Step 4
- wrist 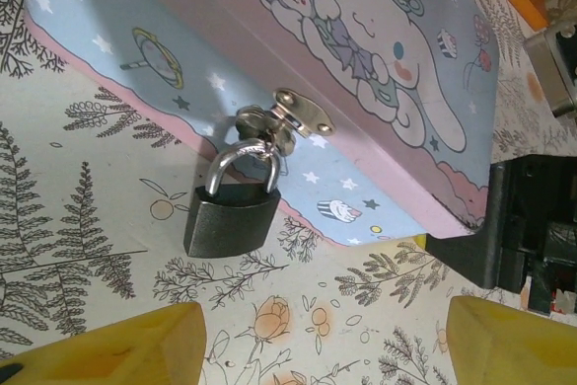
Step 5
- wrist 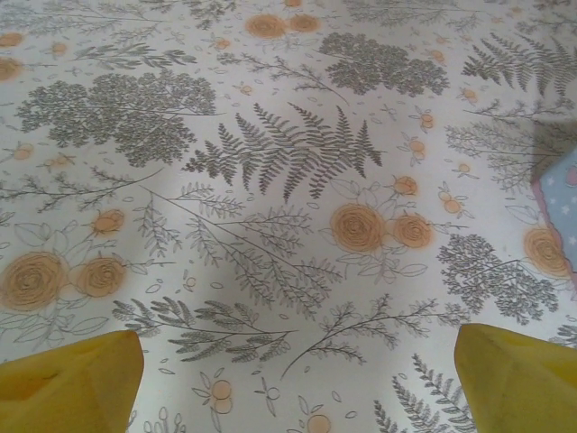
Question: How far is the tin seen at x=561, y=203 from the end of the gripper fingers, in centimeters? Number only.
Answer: 27.3

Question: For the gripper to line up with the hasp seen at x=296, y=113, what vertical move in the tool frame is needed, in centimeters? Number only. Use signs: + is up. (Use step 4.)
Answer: +3.8

